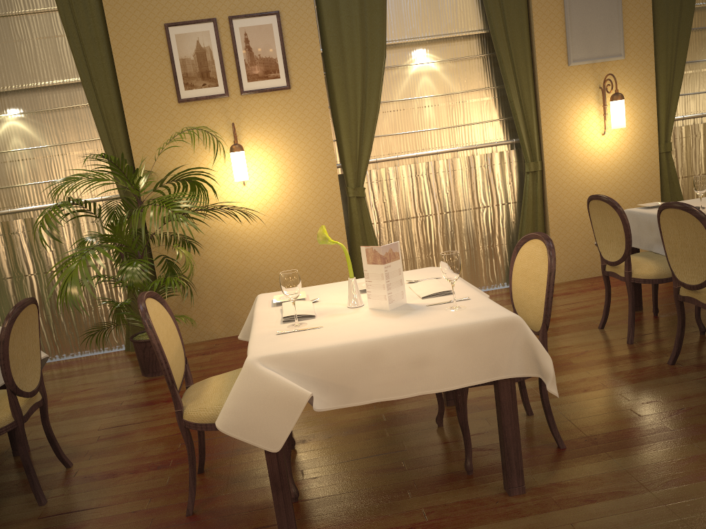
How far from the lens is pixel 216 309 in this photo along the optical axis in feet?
17.4

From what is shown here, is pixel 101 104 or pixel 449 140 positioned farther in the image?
pixel 449 140

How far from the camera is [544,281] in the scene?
2.64 m

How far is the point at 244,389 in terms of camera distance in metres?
2.16

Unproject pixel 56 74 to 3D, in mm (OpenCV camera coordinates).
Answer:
(-2401, -1540, 4957)

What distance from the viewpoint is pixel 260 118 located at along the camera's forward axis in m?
5.08

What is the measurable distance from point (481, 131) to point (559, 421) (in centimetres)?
324

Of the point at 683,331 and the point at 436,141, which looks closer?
the point at 683,331

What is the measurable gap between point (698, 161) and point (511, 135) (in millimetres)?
1842

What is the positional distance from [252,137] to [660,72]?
3.66 meters

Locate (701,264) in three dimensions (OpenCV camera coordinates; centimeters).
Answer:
(177, 0, 310)

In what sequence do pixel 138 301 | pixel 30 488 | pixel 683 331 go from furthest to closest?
pixel 683 331 > pixel 30 488 > pixel 138 301

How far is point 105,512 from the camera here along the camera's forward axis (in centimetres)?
273

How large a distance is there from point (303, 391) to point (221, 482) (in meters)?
1.06

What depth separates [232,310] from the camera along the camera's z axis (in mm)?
5313

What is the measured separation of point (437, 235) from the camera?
18.4ft

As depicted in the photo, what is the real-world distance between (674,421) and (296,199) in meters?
3.35

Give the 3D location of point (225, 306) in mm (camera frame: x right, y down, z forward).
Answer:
(-1103, 368, 5300)

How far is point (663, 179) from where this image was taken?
562cm

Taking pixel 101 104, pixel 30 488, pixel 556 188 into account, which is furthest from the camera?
pixel 556 188

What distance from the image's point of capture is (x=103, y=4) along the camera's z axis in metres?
4.80

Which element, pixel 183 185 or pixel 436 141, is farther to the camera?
pixel 436 141

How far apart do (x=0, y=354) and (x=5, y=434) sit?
139 cm
